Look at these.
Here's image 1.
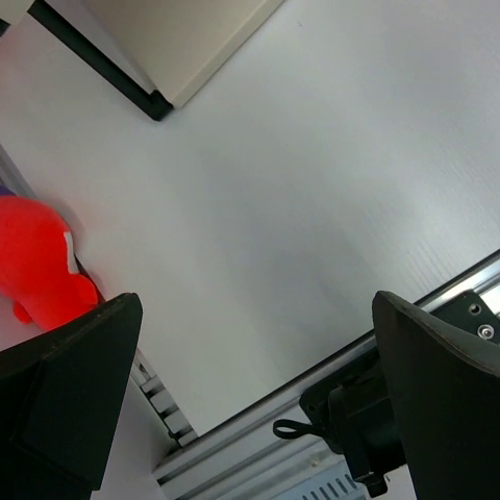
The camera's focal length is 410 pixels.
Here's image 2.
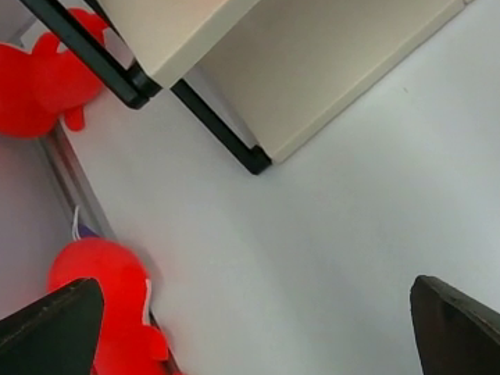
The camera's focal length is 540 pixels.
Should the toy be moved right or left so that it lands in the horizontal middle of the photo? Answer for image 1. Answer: Right.
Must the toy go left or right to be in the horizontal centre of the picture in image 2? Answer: Right.
